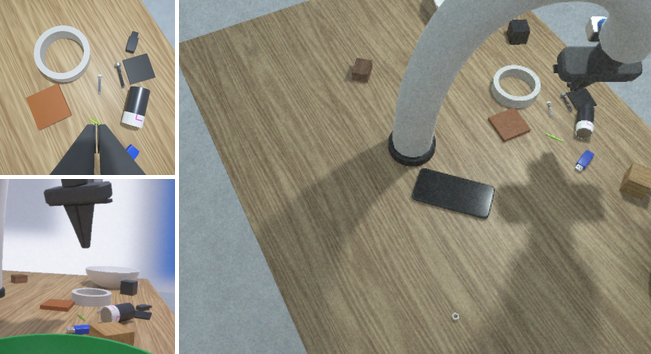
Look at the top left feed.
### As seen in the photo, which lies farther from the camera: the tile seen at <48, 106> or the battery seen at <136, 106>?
the tile

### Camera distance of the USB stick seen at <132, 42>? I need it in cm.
24.1 centimeters

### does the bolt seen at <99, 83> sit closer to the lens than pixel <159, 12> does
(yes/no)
yes

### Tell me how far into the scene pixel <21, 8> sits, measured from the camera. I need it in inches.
11.0 inches

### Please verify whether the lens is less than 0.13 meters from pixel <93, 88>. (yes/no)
no

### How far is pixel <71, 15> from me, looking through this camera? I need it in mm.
270 millimeters

